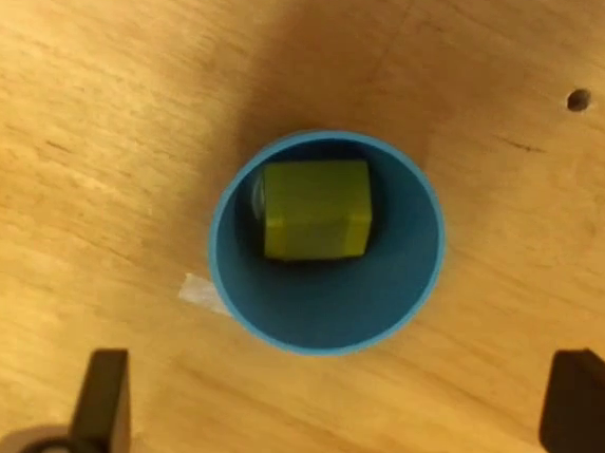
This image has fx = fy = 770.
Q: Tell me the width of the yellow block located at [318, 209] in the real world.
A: 0.047 metres
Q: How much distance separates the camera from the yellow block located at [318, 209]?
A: 0.312 metres
